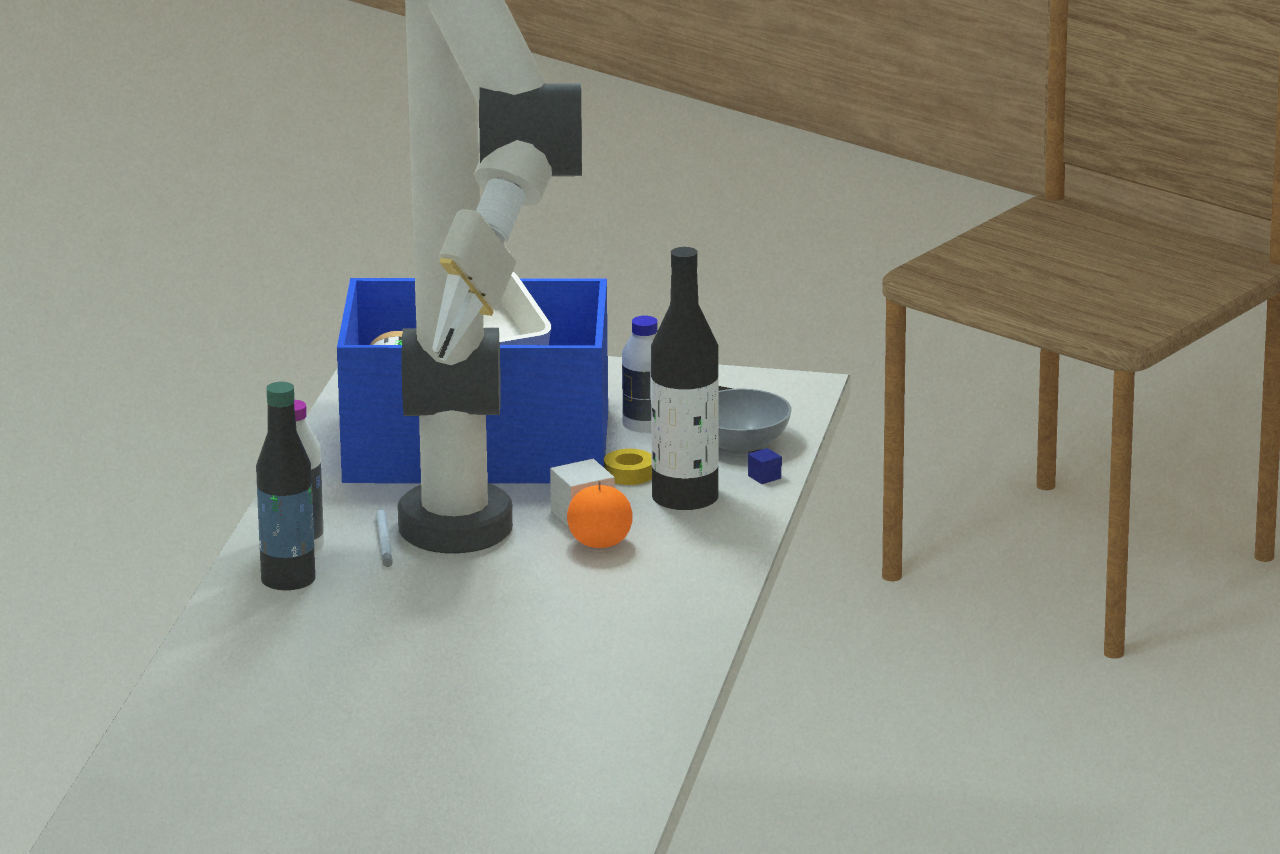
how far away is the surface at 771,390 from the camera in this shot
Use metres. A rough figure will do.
Approximately 5.9 metres
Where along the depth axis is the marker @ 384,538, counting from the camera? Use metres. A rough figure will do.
Approximately 5.5 metres
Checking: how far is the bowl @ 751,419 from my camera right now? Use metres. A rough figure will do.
Approximately 5.8 metres
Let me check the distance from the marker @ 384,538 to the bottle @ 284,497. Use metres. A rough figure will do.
Approximately 0.2 metres
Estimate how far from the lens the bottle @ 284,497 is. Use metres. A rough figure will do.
Approximately 5.3 metres
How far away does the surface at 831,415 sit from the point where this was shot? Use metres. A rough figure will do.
Approximately 5.8 metres
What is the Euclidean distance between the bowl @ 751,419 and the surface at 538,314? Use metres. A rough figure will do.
Approximately 0.3 metres
